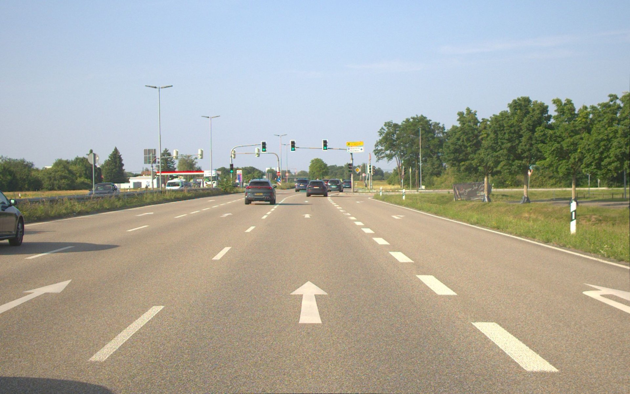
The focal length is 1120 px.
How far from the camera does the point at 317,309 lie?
42.8 ft

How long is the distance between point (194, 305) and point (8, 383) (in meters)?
5.19

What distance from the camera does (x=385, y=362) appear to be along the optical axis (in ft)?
30.8

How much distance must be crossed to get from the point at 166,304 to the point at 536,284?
582 cm

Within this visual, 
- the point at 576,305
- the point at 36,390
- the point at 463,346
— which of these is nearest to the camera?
the point at 36,390

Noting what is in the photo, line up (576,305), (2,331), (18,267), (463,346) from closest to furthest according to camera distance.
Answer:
1. (463,346)
2. (2,331)
3. (576,305)
4. (18,267)

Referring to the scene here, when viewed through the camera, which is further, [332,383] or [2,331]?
[2,331]

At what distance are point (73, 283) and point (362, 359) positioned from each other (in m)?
7.67

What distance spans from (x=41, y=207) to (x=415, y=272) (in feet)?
77.0

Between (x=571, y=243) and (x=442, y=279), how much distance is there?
32.8 ft

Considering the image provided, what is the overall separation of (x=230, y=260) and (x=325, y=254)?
96.4 inches

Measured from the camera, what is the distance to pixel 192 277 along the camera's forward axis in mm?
17240

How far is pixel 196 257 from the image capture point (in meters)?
21.3

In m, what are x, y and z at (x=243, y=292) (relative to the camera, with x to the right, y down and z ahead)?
(-0.91, 1.31, 14.85)

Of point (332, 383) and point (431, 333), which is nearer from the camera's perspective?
point (332, 383)

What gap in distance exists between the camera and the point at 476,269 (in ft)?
63.1

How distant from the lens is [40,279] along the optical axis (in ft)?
54.6

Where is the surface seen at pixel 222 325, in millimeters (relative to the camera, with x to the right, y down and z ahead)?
(-925, 1345, 11482)

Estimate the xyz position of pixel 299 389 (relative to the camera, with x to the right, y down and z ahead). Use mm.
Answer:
(-98, 1412, 8143)

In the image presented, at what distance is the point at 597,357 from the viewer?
967 centimetres

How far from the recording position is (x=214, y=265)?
63.9 ft

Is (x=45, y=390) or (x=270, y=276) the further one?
(x=270, y=276)

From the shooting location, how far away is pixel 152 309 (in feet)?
42.4
